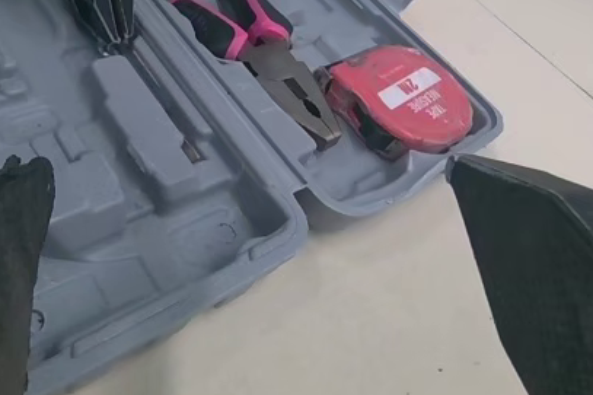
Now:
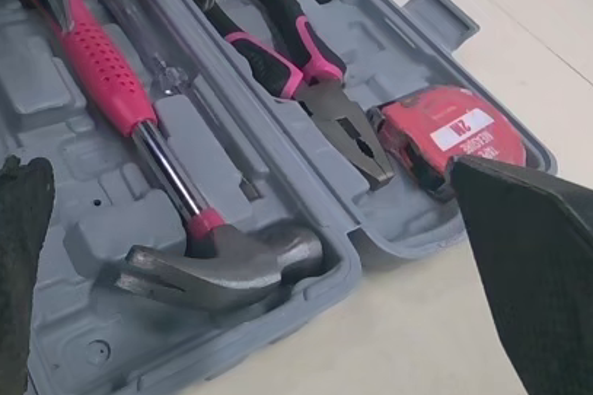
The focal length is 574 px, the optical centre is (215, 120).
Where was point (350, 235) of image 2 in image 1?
[296, 194]
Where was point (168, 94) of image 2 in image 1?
[105, 55]
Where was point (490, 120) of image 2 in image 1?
[437, 78]
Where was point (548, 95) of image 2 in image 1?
[496, 60]
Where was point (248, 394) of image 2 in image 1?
[190, 359]
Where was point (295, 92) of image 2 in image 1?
[239, 53]
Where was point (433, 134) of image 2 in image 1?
[381, 93]
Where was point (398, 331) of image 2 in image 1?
[347, 291]
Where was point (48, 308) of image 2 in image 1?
out of view
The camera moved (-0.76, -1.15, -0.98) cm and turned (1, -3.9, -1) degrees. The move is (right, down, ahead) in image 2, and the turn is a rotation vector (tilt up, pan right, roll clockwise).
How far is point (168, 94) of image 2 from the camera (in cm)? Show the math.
In image 1: (105, 55)
Lens distortion: small
With the camera's turn undone = (105, 55) rotated by (-1, 3.9, 1) degrees = (146, 64)
Parallax in y = 64 - 94 = -30 px
Pixels from centre = 64 - 120 = -56 px
Depth = (focal length * move down - pixels from centre * move ahead) / parallax = (574 * (-1.15) - (-56) * (-0.98)) / (-30) = (-660.1 - 54.88) / (-30) = -714.98 / (-30) = 23.8 cm
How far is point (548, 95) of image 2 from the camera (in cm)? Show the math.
In image 1: (496, 60)
Lens distortion: small
With the camera's turn undone = (496, 60) rotated by (-1, 3.9, 1) degrees = (547, 74)
Parallax in y = 74 - 95 = -21 px
Pixels from centre = 74 - 120 = -46 px
Depth = (focal length * move down - pixels from centre * move ahead) / parallax = (574 * (-1.15) - (-46) * (-0.98)) / (-21) = (-660.1 - 45.08) / (-21) = -705.18 / (-21) = 33.6 cm
